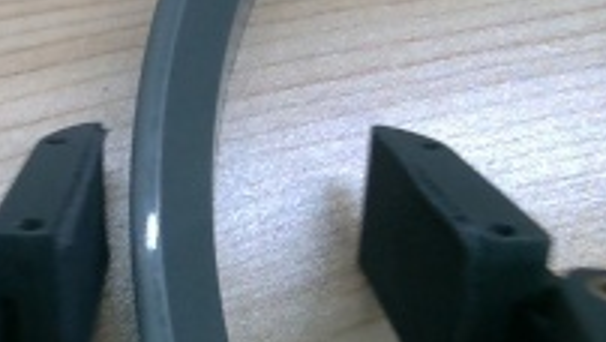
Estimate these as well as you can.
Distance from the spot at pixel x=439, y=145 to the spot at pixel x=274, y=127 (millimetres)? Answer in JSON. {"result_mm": 38}
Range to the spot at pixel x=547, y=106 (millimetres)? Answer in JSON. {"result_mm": 133}
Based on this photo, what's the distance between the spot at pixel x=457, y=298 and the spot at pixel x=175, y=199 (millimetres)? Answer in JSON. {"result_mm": 43}
